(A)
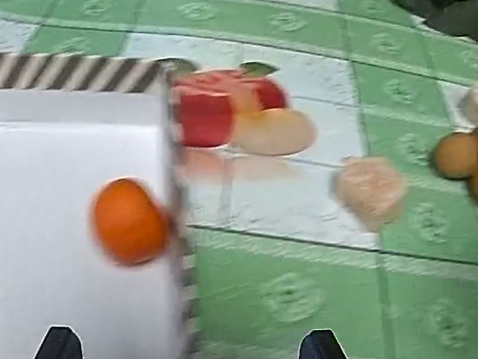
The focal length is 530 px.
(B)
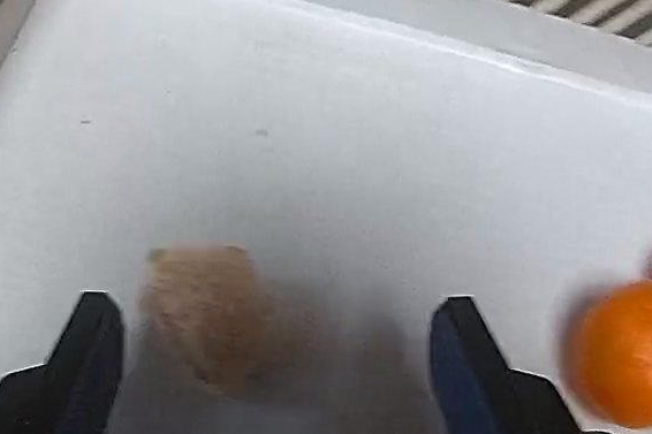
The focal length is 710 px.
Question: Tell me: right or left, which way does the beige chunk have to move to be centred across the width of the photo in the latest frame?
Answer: Right.

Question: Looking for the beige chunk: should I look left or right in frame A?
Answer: Right.

